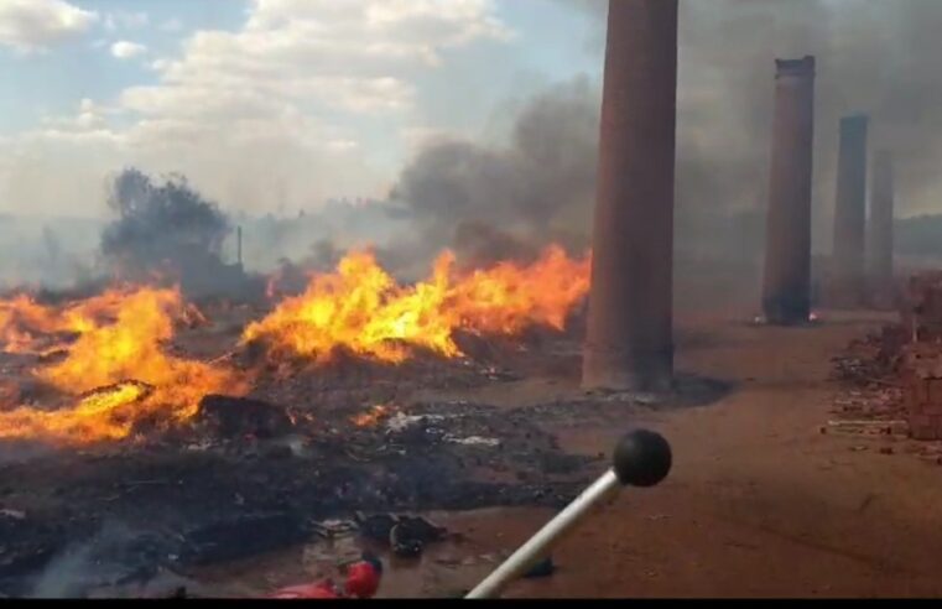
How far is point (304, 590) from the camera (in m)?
4.301
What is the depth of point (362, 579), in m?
4.492
